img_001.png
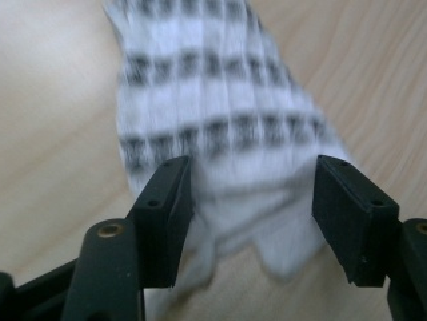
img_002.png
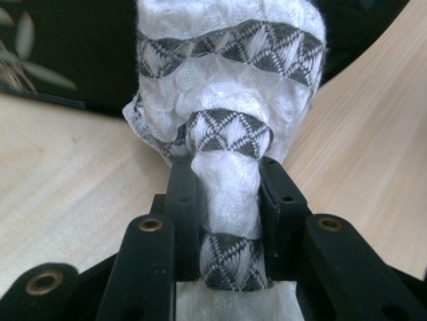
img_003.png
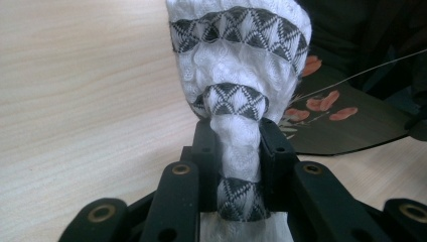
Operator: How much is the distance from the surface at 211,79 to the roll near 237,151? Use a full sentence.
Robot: The 3D distance between the surface at 211,79 and the roll near 237,151 comes to 2.8 cm.
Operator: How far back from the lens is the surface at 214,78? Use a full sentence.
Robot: The camera's distance to the surface at 214,78 comes out to 8.0 cm.
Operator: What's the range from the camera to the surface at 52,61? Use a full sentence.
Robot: The camera's distance to the surface at 52,61 comes out to 19.3 cm.
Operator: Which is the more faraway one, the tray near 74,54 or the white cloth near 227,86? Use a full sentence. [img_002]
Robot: Of the tray near 74,54 and the white cloth near 227,86, the more distant from the viewpoint is the tray.
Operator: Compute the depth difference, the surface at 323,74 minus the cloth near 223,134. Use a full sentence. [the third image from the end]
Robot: From the camera, the surface at 323,74 is more distant than the cloth near 223,134 by 4.2 cm.
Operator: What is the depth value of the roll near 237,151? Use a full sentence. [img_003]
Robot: Measured from the camera, the roll near 237,151 is 7.8 cm away.
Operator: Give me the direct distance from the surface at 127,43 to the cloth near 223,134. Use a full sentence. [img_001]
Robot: The surface at 127,43 and the cloth near 223,134 are 8.1 cm apart.
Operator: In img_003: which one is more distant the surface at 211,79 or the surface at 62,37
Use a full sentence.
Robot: Of the surface at 211,79 and the surface at 62,37, the one with the larger depth is the surface at 62,37.
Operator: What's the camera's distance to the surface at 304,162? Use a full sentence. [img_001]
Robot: The depth at the surface at 304,162 is 11.5 cm.
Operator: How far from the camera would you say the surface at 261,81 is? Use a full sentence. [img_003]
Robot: From the lens, the surface at 261,81 is about 8.4 cm away.
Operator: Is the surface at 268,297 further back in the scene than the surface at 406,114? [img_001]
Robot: no
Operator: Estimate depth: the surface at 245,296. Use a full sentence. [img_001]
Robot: From the lens, the surface at 245,296 is about 10.3 cm away.
